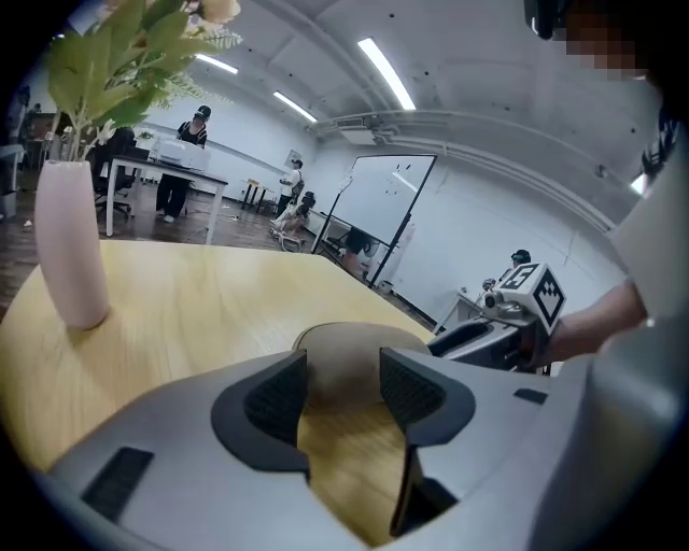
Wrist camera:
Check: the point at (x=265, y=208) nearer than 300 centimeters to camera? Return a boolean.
false
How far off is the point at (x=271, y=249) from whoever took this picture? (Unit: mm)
About 2376 millimeters from the camera.
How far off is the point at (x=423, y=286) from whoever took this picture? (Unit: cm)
It's roughly 274.7 centimeters from the lens.
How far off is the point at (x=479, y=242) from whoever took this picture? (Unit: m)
Approximately 2.187 meters.
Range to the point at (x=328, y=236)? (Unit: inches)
Roughly 140.0 inches from the viewpoint.
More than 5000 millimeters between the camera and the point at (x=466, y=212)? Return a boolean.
false
